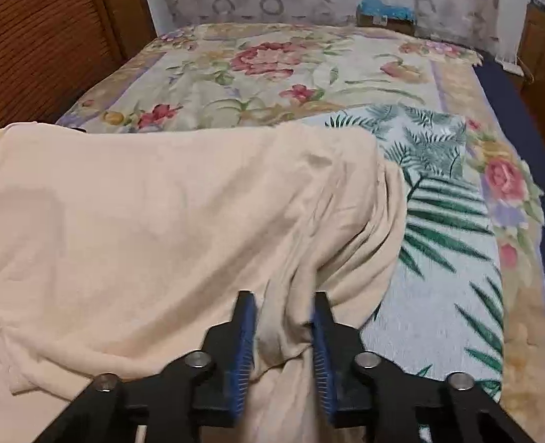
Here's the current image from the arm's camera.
Input: Which is farther away in this picture, the point at (304, 291) or the point at (165, 10)?
Output: point at (165, 10)
Input: How far does the point at (319, 44) lie from the point of view of this shot in millimeters? Digits only.
Output: 994
Input: Depth comparison between the point at (182, 5) and the point at (234, 49): which is farther?
Output: point at (182, 5)
Input: Which one is closer to the lens, the point at (54, 16) or the point at (117, 276), in this image?
Output: point at (117, 276)
Input: How far is the point at (234, 49) away from the point at (54, 16) in millimeters? Digits only.
Output: 712
Input: What is the true 3D distance from the point at (304, 291) to the point at (319, 44) in millimeters? Digits only.
Output: 1108
